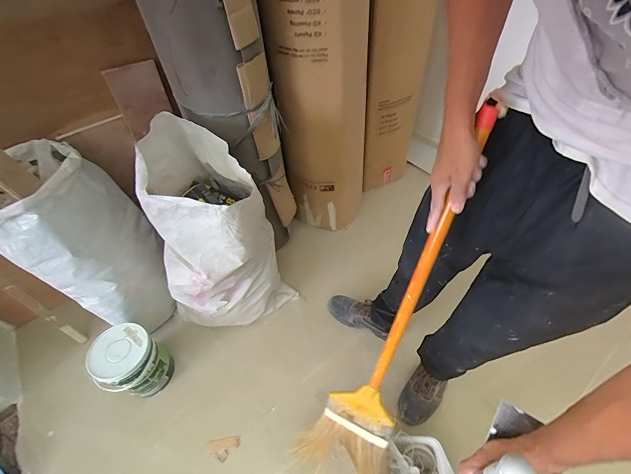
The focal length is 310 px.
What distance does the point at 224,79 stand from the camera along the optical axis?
0.867 meters

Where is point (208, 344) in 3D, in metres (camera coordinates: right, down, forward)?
(-0.409, 0.409, 1.176)

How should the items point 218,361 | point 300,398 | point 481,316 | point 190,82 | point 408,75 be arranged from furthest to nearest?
1. point 408,75
2. point 218,361
3. point 300,398
4. point 190,82
5. point 481,316

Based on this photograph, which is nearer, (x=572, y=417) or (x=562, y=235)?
(x=572, y=417)

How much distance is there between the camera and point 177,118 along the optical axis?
858mm

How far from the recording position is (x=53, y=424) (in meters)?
1.000

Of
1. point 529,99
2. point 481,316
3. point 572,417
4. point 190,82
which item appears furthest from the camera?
point 190,82

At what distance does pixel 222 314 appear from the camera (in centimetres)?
109.7

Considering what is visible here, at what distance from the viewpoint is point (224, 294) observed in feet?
3.408

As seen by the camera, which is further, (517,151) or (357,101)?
(357,101)

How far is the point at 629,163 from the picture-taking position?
0.359 meters

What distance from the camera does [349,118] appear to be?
118.0 centimetres

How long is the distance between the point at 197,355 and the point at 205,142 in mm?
766

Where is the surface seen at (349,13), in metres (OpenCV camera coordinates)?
(0.097, -0.648, 0.895)

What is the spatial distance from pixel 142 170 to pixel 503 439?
33.22 inches

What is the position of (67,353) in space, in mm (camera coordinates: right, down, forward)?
(-933, 437, 1159)

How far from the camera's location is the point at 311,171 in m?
1.234

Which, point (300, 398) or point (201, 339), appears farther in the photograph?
point (201, 339)

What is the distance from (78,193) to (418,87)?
1356mm

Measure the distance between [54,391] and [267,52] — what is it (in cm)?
132.9

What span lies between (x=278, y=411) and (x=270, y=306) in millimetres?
369

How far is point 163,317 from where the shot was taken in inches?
46.56

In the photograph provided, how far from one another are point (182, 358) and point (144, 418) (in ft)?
0.672
